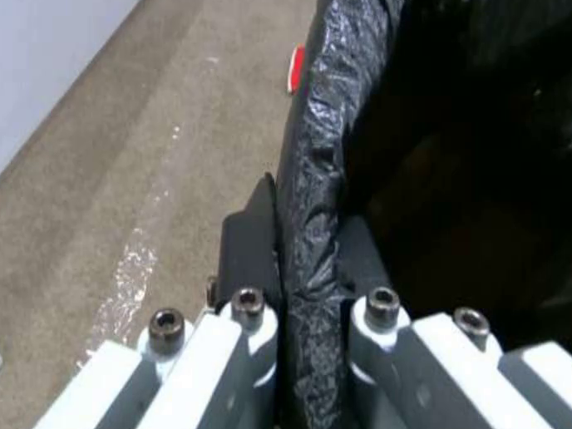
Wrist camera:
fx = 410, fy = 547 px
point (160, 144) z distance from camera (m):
0.71
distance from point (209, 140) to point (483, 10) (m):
0.63
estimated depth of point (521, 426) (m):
0.06
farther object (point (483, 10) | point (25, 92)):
point (25, 92)
